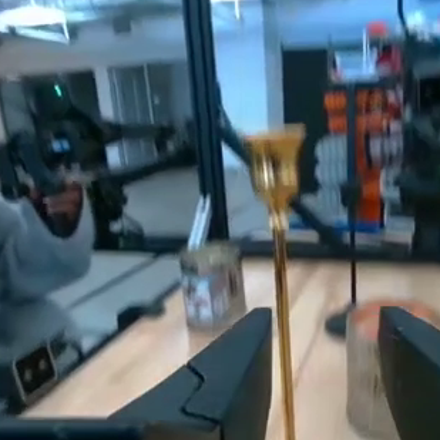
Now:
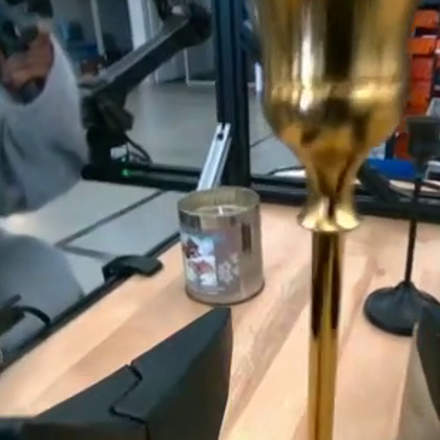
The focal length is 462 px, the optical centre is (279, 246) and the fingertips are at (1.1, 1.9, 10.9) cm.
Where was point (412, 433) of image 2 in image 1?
[357, 400]
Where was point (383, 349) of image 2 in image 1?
[340, 351]
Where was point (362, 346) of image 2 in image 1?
[324, 352]
